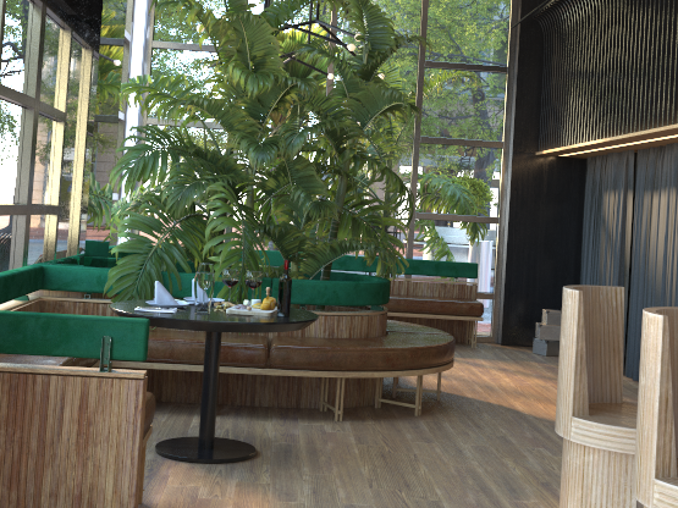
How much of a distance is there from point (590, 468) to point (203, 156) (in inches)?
194

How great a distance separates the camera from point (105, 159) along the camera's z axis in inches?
306

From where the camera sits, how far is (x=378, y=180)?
8.28 meters

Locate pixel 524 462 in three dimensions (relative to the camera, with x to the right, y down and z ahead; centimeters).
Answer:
(103, 114, 608)

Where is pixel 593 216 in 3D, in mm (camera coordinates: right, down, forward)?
(2578, -381, 10976)

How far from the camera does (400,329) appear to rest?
8.05 metres

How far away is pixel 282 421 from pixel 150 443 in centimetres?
105

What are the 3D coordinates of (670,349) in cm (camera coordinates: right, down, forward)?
(90, 26, 296)

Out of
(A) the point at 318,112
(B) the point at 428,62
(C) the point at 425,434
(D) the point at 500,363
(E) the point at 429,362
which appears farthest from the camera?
(B) the point at 428,62

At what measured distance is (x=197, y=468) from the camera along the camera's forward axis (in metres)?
5.49

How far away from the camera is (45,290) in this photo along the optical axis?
712cm

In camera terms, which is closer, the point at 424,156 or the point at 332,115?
the point at 332,115

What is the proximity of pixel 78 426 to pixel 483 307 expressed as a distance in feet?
23.5

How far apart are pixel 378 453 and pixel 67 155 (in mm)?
2899

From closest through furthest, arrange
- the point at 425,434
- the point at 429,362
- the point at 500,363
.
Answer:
the point at 425,434 < the point at 429,362 < the point at 500,363

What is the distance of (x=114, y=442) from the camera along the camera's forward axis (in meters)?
4.31

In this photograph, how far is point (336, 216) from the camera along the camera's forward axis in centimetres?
760

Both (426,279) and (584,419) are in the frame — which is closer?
(584,419)

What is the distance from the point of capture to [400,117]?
11.6m

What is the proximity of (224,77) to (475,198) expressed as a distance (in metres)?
4.88

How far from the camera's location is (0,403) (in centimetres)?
428

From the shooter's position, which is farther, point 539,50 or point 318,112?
point 539,50

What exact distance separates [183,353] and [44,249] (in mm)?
1295
